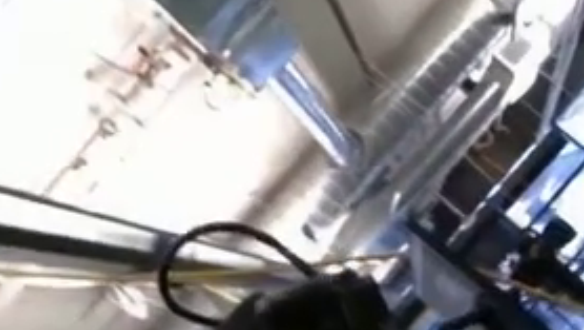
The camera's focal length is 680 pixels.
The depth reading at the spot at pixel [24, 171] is 3.00 m.
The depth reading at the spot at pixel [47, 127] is 2.95 m.
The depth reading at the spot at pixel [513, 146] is 5.24 m.
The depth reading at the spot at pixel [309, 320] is 0.36 m.
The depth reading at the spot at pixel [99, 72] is 2.98 m.
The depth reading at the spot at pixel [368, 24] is 4.16 m.
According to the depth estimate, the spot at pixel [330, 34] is 3.93 m from the camera.
